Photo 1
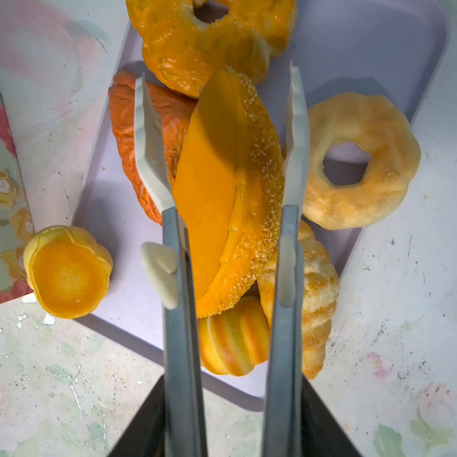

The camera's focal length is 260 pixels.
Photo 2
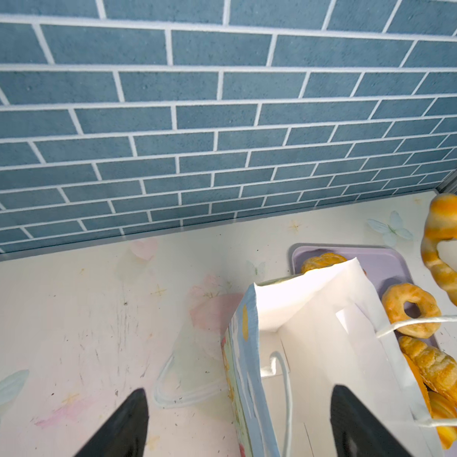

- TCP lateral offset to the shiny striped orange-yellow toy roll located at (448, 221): 253 millimetres right.
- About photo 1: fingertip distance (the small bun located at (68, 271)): 205 millimetres.
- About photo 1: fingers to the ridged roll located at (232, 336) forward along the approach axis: 101 millimetres.
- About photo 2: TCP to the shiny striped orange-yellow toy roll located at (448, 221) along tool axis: 220 millimetres.
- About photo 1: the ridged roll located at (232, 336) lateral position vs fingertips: 6 millimetres right.
